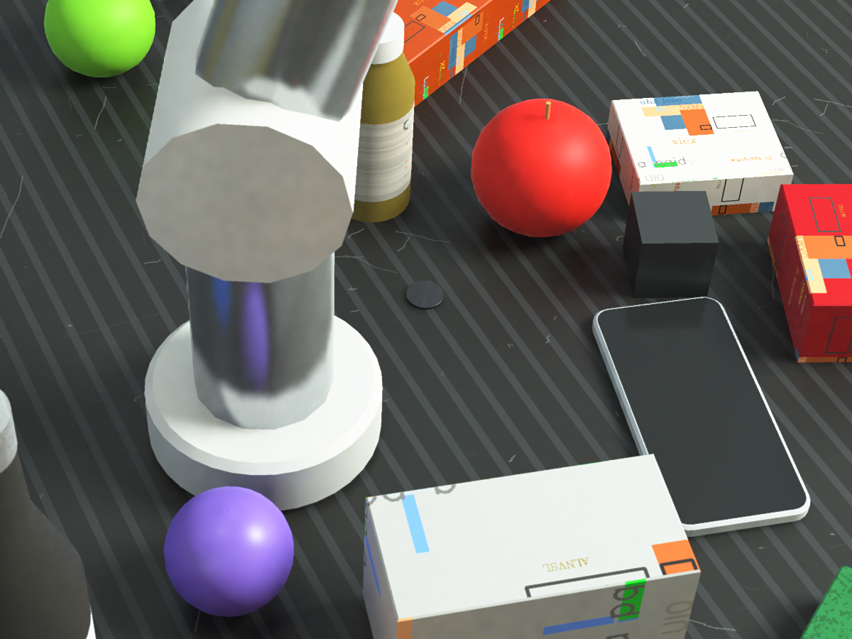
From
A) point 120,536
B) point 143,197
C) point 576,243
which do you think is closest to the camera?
point 143,197

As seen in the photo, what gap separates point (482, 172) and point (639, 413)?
0.16 metres

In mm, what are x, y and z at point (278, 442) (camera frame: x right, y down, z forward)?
(-68, 57, 838)

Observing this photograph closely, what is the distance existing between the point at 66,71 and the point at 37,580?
51.3cm

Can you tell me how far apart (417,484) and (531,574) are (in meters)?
0.13

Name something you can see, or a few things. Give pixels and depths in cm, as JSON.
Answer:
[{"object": "box", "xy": [532, 557], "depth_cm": 75.2}, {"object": "coin", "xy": [424, 295], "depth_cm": 95.5}]

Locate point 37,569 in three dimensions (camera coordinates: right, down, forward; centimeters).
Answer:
(-13.3, 8.6, 62.7)

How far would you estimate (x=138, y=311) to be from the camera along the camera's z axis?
0.94m

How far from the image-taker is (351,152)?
0.73 m

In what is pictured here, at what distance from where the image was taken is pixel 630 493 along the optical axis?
77.8 centimetres

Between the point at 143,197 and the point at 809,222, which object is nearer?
the point at 143,197

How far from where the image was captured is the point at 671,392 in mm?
905

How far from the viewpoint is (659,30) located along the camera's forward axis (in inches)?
44.35

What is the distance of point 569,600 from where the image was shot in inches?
29.33

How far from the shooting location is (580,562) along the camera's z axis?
0.75 metres

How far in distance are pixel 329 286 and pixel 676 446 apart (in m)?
0.19

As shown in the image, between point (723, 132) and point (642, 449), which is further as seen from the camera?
point (723, 132)

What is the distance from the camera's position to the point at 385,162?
966 mm
